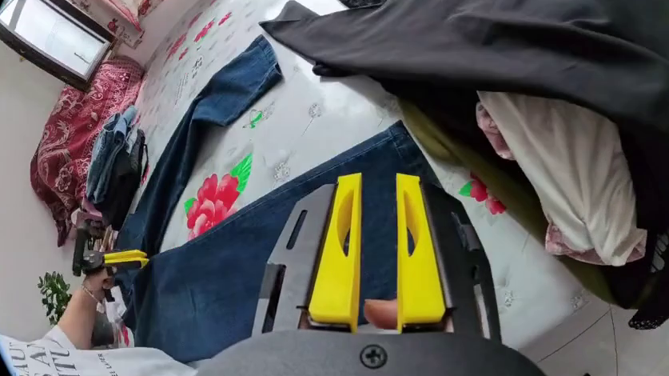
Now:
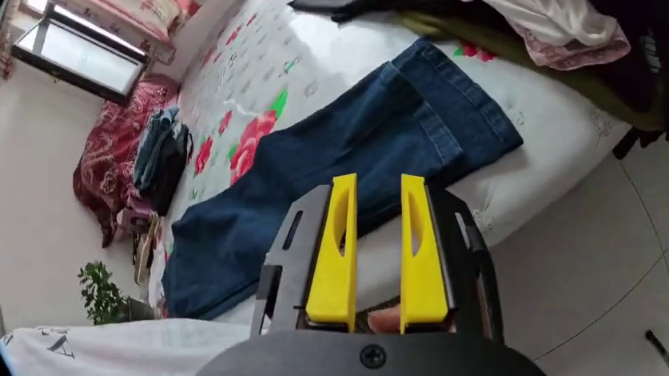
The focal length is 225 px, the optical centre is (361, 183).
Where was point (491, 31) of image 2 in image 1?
[514, 185]
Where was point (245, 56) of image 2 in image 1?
[211, 68]
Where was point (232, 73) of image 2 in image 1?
[194, 86]
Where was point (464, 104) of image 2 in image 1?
hidden
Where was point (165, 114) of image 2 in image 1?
[120, 125]
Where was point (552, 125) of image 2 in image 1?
[534, 308]
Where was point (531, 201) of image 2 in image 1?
hidden
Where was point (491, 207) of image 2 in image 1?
hidden
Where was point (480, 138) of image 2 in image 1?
hidden
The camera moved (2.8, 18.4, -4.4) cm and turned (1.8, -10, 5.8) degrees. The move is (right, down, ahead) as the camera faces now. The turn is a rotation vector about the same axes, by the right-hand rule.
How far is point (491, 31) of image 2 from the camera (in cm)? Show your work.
Match in image 1: (514, 185)
Lens distortion: too large to triangulate
Estimated depth ≈ 22.4 cm
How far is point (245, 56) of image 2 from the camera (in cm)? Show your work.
Match in image 1: (211, 68)
Lens distortion: too large to triangulate
Estimated depth ≈ 70.9 cm
